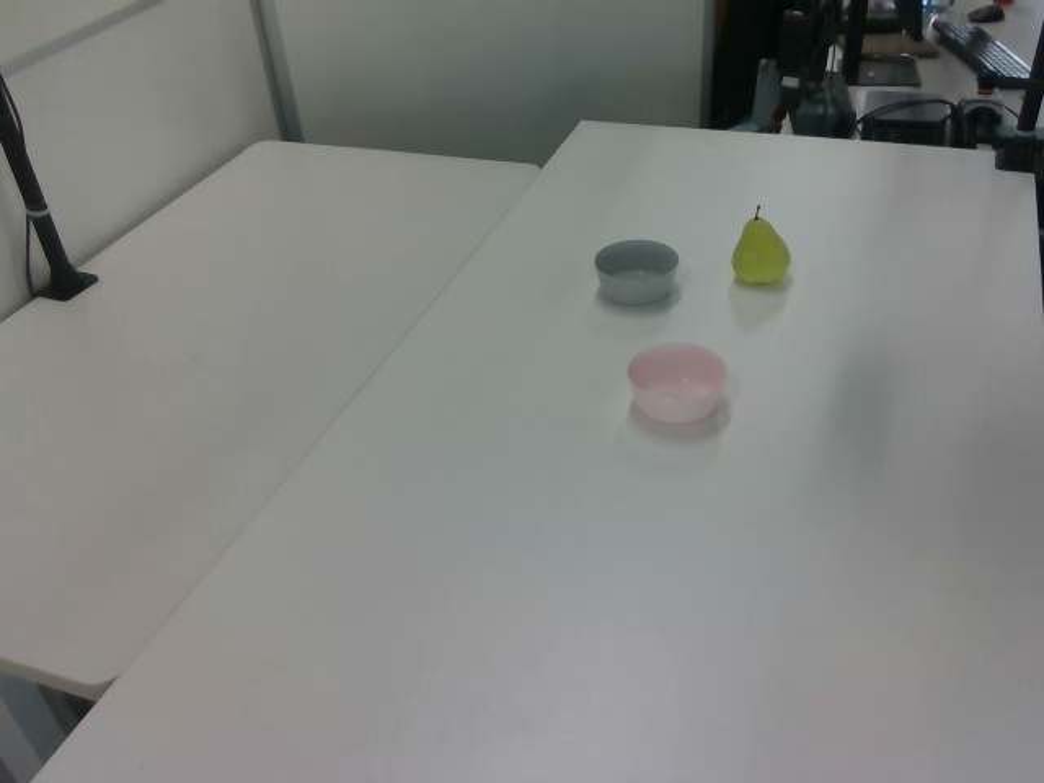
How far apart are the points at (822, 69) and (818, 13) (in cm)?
10.2
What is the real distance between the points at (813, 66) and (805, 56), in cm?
9.9
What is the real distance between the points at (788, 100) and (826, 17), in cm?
8.9
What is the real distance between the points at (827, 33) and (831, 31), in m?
0.005
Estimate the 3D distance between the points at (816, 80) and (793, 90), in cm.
10.2
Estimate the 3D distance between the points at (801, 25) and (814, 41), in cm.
4.2
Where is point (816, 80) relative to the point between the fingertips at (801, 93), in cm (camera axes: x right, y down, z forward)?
2.4, -2.3, 2.8
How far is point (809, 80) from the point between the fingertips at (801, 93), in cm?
4.4
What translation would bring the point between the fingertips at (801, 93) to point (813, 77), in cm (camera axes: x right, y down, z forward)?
2.1, -2.7, 2.7
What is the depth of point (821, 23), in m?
1.032
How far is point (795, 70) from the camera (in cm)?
102.1
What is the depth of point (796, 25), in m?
1.001
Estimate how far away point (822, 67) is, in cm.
112.1
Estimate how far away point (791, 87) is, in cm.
104.9
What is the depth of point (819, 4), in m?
1.025
